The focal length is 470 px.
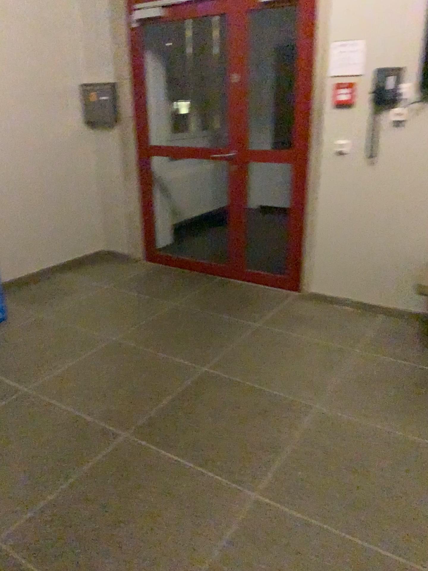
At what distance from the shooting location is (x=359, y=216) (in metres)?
3.34

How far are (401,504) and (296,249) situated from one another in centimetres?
217

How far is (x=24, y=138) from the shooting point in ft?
13.0

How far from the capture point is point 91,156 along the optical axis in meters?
4.37

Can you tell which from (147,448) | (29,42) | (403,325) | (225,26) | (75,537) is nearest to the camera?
(75,537)

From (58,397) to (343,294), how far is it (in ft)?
7.11

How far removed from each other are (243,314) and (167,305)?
596 millimetres

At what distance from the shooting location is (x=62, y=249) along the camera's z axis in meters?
4.41

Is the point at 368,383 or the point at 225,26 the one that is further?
the point at 225,26

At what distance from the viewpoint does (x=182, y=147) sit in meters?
4.17

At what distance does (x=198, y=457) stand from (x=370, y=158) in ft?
7.33

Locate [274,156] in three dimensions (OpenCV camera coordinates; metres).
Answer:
(0.46, -0.93, 3.58)

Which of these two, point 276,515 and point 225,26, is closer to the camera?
point 276,515

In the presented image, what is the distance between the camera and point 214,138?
4.61 meters

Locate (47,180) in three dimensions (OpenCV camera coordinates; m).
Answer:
(-1.47, -0.87, 4.17)

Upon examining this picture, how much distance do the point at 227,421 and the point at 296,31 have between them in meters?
2.53

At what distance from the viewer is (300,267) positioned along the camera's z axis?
373 centimetres

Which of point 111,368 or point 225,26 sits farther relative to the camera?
point 225,26

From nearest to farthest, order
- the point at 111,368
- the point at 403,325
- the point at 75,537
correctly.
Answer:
1. the point at 75,537
2. the point at 111,368
3. the point at 403,325

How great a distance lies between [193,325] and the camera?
3.29 meters

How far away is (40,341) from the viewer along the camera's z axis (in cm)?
310

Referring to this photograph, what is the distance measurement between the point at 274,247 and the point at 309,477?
282 centimetres

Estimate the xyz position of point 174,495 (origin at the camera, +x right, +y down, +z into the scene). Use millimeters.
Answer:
(-155, 852, 1866)
